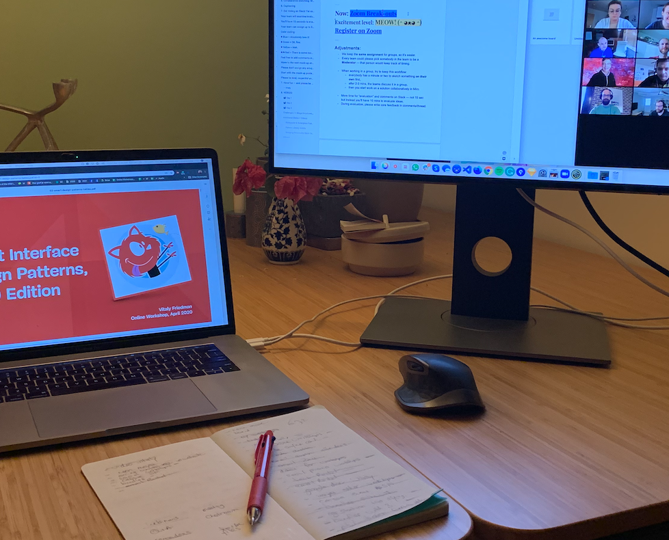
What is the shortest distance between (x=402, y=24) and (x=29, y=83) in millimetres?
1168

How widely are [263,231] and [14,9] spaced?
0.84 metres

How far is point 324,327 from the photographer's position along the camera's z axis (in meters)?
1.13

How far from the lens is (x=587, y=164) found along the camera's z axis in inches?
39.1

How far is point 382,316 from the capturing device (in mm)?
1123

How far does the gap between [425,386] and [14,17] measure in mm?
1461

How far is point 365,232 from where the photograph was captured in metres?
1.38

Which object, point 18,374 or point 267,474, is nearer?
point 267,474

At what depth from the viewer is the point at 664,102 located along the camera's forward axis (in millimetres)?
945

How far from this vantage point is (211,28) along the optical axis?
80.9 inches

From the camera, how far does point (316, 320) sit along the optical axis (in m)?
1.15

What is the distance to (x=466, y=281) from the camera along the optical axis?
1.13 meters

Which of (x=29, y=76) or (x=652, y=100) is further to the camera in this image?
(x=29, y=76)

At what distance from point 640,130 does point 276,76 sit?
1.61 feet

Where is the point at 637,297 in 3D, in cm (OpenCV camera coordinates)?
(49, 5, 127)

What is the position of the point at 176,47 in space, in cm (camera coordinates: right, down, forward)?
(-39, -56, 203)

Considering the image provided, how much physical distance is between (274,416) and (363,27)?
531 millimetres

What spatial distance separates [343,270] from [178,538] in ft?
2.86

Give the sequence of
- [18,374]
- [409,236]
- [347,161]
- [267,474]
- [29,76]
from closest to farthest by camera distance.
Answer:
1. [267,474]
2. [18,374]
3. [347,161]
4. [409,236]
5. [29,76]

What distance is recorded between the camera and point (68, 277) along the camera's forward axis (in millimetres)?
967

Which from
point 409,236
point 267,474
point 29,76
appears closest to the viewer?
point 267,474

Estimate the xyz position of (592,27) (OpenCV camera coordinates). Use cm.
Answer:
(32, -30, 95)

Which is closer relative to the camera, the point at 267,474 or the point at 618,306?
the point at 267,474
